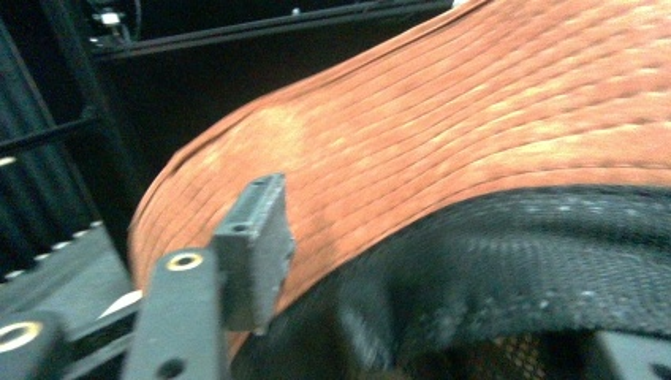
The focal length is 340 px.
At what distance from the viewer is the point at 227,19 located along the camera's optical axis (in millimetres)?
1115

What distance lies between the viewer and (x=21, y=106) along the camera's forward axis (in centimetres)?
186.3

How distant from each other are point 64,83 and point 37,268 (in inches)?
51.73

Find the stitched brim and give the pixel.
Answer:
[475, 135]

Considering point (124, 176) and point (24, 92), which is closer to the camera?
point (124, 176)

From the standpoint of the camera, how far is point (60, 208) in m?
2.05

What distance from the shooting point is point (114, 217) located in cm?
131.1

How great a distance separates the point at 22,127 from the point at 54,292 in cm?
94.4

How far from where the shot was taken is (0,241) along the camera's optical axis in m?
1.77

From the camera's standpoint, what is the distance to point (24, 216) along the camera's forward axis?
6.136 ft

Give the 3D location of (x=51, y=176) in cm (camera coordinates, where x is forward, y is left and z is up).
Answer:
(199.1, 166.2, 8.1)

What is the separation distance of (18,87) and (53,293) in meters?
1.12

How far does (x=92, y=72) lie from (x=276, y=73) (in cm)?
59.4

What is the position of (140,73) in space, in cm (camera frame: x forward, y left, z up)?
(119.1, 68.3, 40.8)

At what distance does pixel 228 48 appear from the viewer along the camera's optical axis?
1.12 m

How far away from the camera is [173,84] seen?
1.20 meters

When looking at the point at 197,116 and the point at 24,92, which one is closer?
the point at 197,116

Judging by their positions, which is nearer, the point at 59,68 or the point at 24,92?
the point at 59,68
